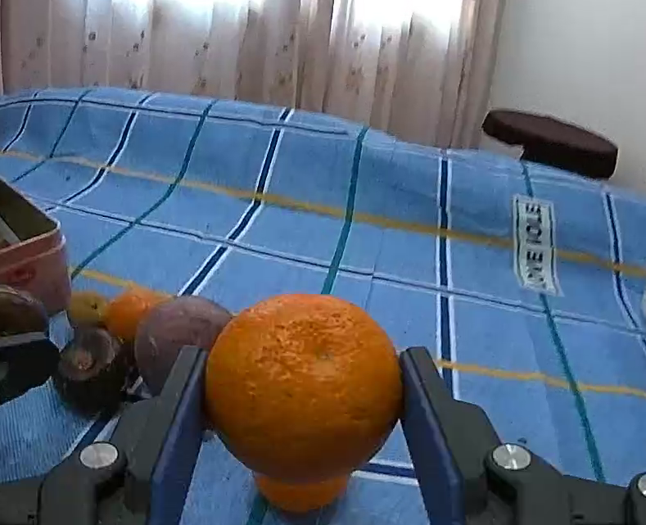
The spot at (587,91) is how far from the camera in cm? Reply in plain English.
It's 208.8 cm away.
Report the point-to-point distance between the spot at (587,91) and the spot at (582,129). (Unit: cm) Reply in plain English.
It comes to 24.5 cm.
Depth estimate for the spot at (88,78), please. (Unit: cm) Reply in plain English.
Roughly 104.5 cm.
How far apart, point to point, are the spot at (458,185) and the spot at (216,246) in cm? Reply in plain English.
My estimate is 20.3 cm.
